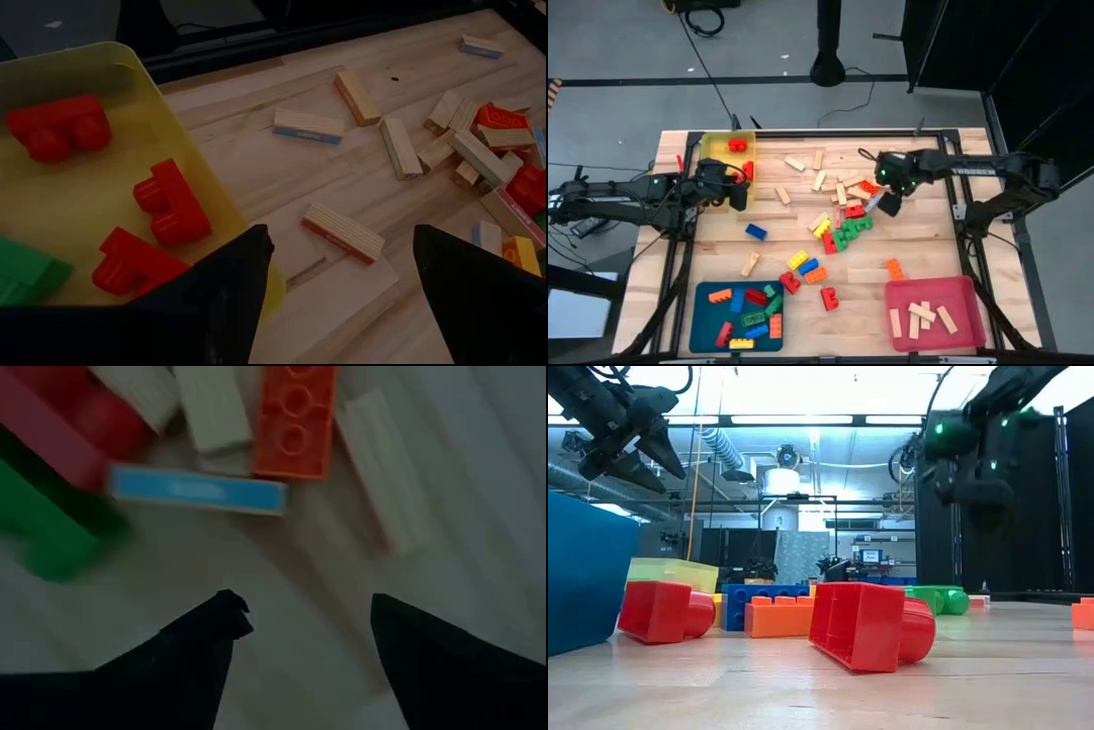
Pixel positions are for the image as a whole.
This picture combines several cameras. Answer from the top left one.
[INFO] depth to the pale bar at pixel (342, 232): 0.295 m
